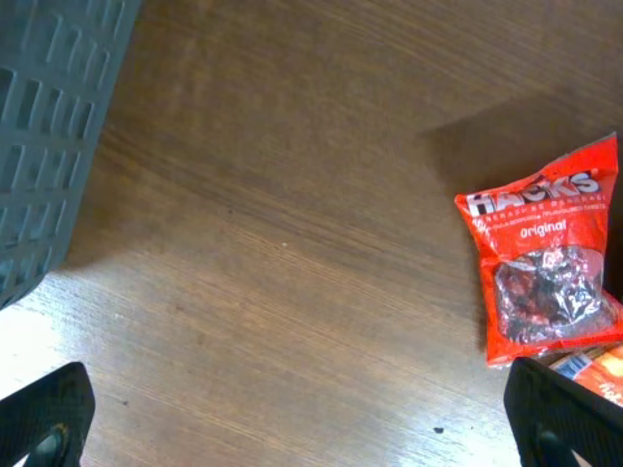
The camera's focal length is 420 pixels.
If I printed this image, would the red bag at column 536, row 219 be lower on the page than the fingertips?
no
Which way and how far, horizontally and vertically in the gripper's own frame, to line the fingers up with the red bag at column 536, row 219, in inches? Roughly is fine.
right: 7, down: 2
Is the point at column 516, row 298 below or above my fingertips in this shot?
above
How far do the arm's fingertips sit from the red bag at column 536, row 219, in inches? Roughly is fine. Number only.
11
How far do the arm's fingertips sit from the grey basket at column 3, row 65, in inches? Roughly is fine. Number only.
8
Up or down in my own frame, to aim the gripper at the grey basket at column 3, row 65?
up
